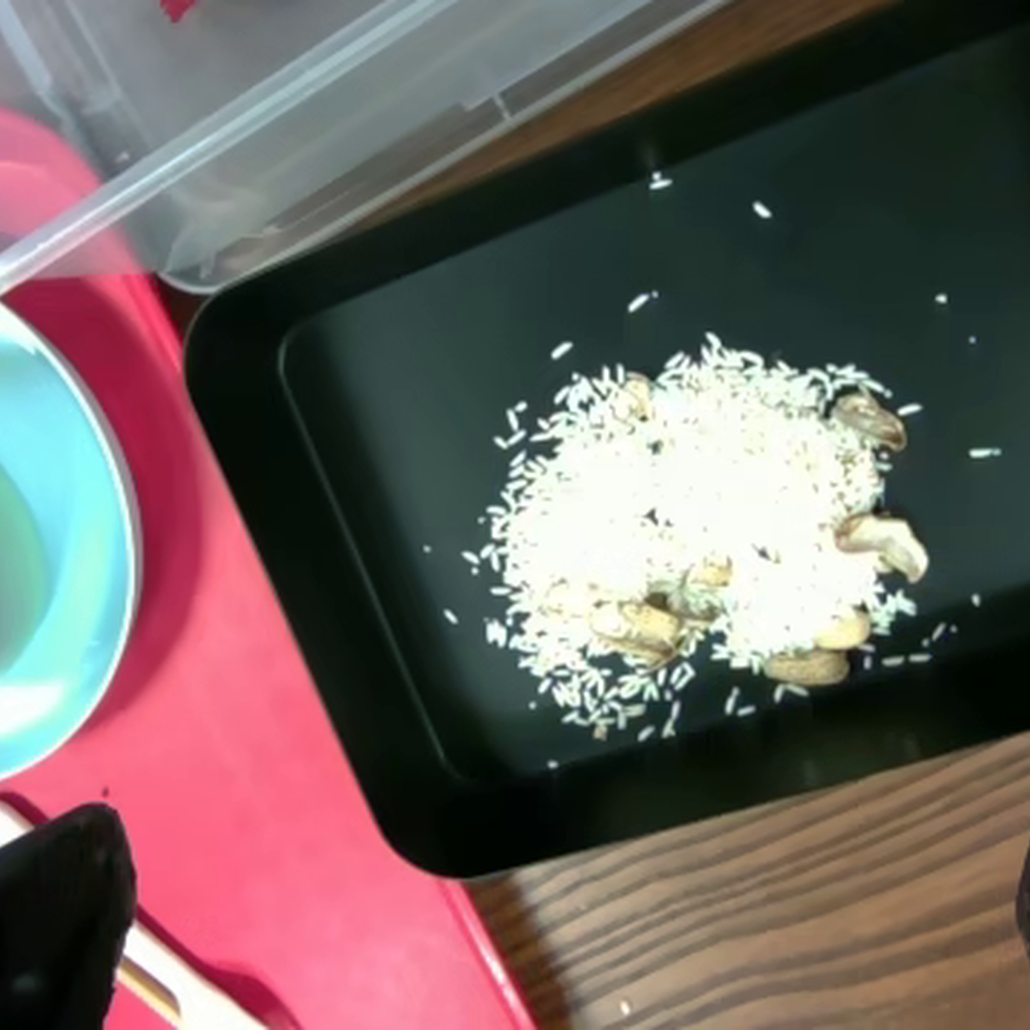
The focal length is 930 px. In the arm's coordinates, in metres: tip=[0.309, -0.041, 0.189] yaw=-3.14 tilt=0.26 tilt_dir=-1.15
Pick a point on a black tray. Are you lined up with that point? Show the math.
Black tray: at (988, 147)
Going straight down, the gripper lands at: (646, 505)
Gap right in the image ~ 0.092 m
Gap up in the image ~ 0.103 m
Image right, in the arm's axes = (cos(yaw), sin(yaw)) = (cos(-3.14), sin(-3.14)) = (-1.000, -0.002)
Image up, in the arm's axes = (-sin(yaw), cos(yaw)) = (0.002, -1.000)
Move = gap right * image right + gap up * image up = 0.092 * (-1.000, -0.002) + 0.103 * (0.002, -1.000) = (-0.092, -0.103) m
New position = tip + move = (0.309, -0.041) + (-0.092, -0.103) = (0.217, -0.144) m
Distance to move = sqrt((-0.092)**2 + (-0.103)**2) = 0.138 m
Lined up (within 0.02 m)? 0.138 >= 0.02, so no
